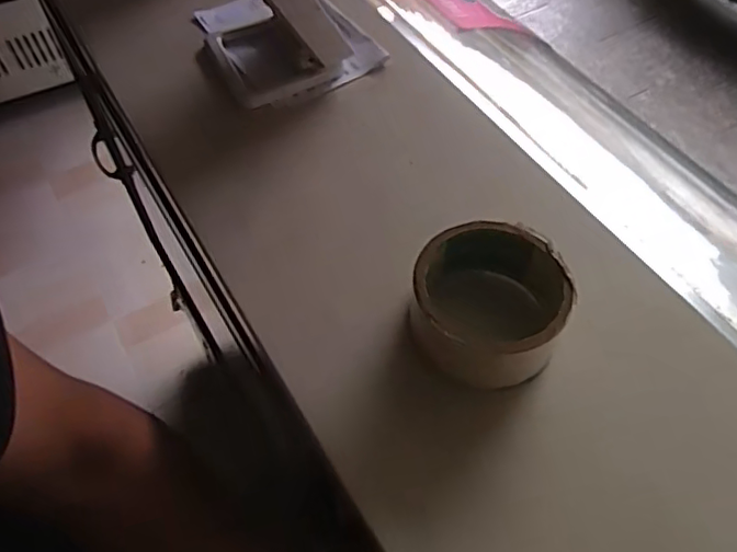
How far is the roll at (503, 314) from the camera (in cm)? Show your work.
Edge pixels: (493, 221), (493, 389)
Actual size ≈ 9.6 cm
Size in pixels = 389 - 221 = 168 px
Focal length ≈ 640 px
Depth = focal length · actual size / size in pixels = 640 · 9.6 / 168 = 36.6 cm
